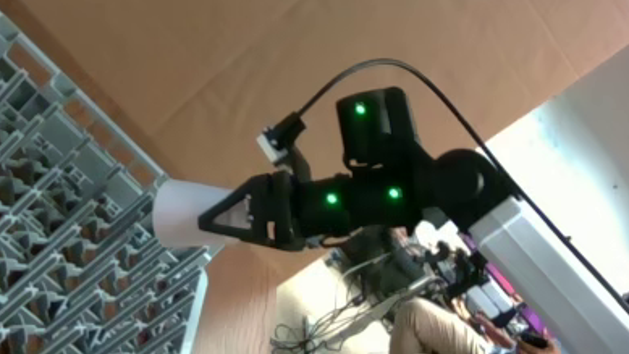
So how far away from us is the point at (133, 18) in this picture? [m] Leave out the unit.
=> 0.89
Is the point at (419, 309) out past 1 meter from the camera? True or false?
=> true
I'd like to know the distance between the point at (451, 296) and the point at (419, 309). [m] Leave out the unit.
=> 0.38
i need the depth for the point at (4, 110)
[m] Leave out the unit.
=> 0.63
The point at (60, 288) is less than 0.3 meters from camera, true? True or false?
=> false
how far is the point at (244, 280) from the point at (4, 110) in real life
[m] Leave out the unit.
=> 0.50
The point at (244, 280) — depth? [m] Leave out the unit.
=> 0.95
